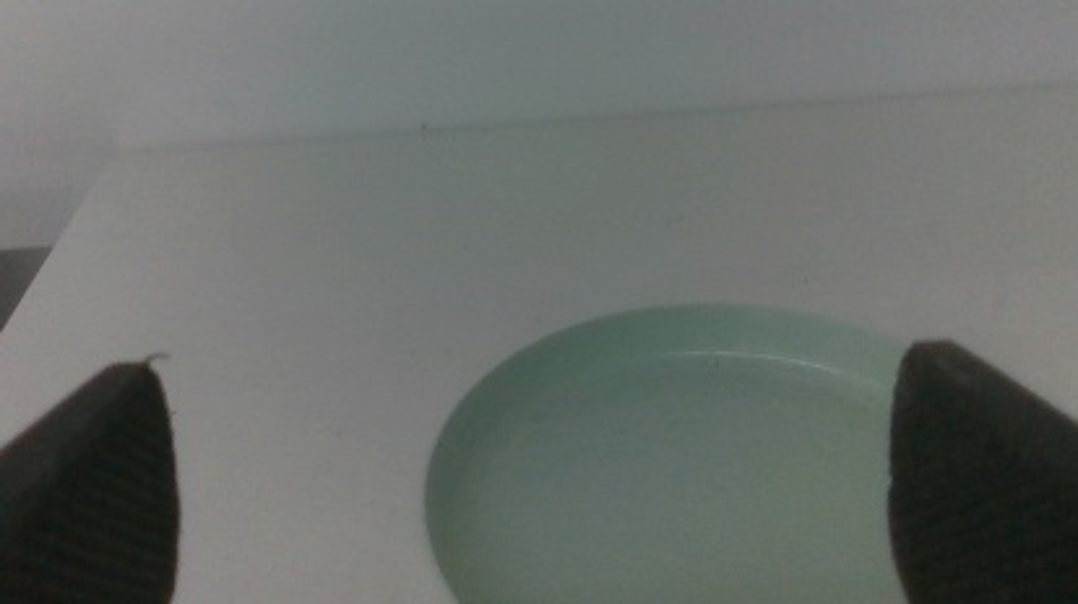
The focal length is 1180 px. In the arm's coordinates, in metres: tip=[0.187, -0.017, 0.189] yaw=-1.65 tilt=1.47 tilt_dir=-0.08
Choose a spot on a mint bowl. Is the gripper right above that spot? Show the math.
Mint bowl: at (667, 446)
Spot straight below the gripper: below the picture
Gap right in the picture ≈ 0.049 m
Gap up in the picture ≈ 0.221 m
Picture right, in the arm's axes = (cos(yaw), sin(yaw)) = (cos(-1.65), sin(-1.65)) = (-0.079, -0.997)
Picture up, in the arm's axes = (-sin(yaw), cos(yaw)) = (0.997, -0.079)
Move = gap right * picture right + gap up * picture up = 0.049 * (-0.079, -0.997) + 0.221 * (0.997, -0.079) = (0.216, -0.066) m
Goal = tip + move = (0.187, -0.017) + (0.216, -0.066) = (0.403, -0.083) m
Distance to move = sqrt(0.216^2 + (-0.066)^2) = 0.226 m
Lined up (within 0.02 m)? 0.226 >= 0.02, so no
